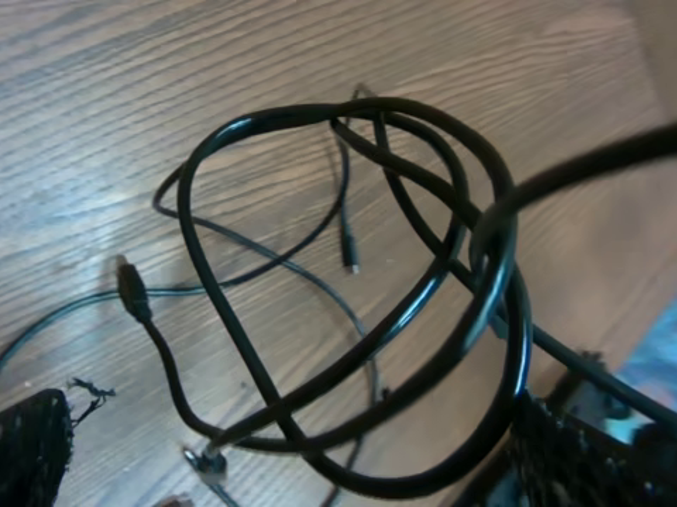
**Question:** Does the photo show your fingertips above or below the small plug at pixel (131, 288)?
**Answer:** below

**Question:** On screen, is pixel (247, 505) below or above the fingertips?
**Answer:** below

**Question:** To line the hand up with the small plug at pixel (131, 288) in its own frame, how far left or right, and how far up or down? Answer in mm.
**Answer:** left: 106 mm; down: 77 mm

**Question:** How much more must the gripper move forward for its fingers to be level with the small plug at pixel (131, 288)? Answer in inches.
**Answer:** 7.2 in

